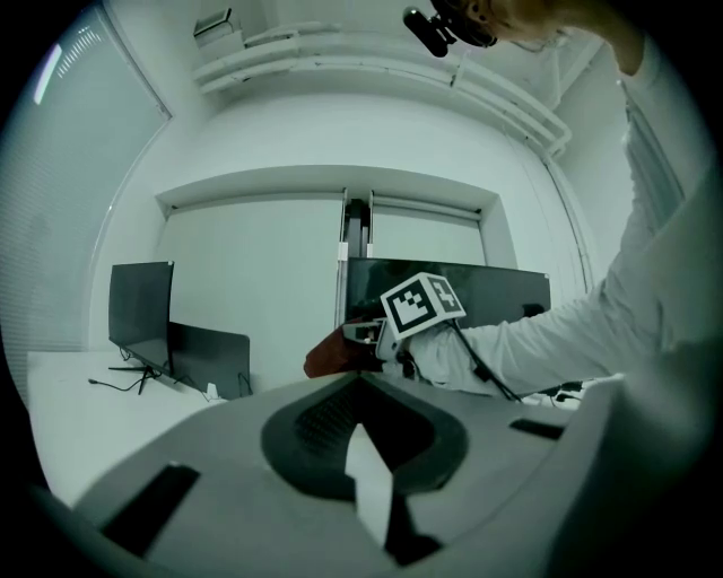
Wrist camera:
From the viewpoint of this photo, point (336, 278) is 29.8 inches away.
Point (303, 359) lies at roughly 26.6 inches from the camera.
For the monitor at pixel (498, 288) versus the cloth at pixel (331, 353), closer to the camera is the cloth.
